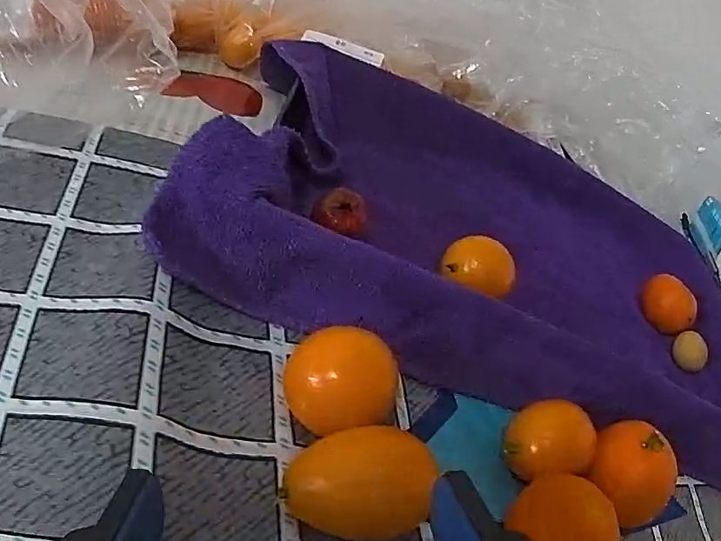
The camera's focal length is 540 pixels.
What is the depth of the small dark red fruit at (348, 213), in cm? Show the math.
Real span ≈ 2.1 cm
Endpoints: (320, 199), (366, 223)
Span in the image = √((366 − 320)² + (223 − 199)²) = 52 px
Depth = focal length × real span ÷ span in the image = 540 × 2.1 ÷ 52 = 21.8 cm
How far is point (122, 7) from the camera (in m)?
0.216
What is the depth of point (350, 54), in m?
0.317
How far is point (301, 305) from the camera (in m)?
0.178
